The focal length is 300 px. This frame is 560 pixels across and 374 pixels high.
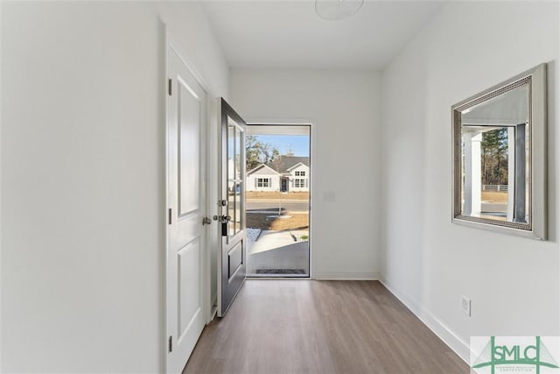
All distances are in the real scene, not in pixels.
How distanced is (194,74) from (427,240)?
2332 millimetres

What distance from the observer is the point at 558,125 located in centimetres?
141

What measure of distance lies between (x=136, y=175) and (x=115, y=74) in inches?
15.9

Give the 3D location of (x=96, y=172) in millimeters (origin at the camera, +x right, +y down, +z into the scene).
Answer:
(-603, -46, 976)

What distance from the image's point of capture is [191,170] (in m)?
2.09

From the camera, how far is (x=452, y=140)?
2.20 m

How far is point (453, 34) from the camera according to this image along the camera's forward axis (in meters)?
2.22

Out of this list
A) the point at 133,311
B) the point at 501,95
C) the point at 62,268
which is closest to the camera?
the point at 62,268

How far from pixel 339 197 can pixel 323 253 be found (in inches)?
28.6

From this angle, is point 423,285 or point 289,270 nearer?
point 423,285

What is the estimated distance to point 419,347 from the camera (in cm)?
218

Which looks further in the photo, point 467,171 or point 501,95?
point 467,171

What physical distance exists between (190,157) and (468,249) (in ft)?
6.66

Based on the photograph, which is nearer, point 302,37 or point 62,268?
point 62,268

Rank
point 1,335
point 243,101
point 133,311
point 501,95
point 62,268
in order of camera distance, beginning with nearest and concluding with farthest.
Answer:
point 1,335 → point 62,268 → point 133,311 → point 501,95 → point 243,101

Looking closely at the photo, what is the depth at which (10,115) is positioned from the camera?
678 millimetres

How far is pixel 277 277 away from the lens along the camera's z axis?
370cm

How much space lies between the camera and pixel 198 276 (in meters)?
2.28

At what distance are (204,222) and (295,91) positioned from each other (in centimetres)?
210

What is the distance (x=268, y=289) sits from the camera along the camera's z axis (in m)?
3.31

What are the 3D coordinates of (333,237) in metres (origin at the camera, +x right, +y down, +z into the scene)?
(0.67, 0.63, 3.70)

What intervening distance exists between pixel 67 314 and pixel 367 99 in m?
3.61

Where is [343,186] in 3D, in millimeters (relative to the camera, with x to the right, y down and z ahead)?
(790, -11, 3693)
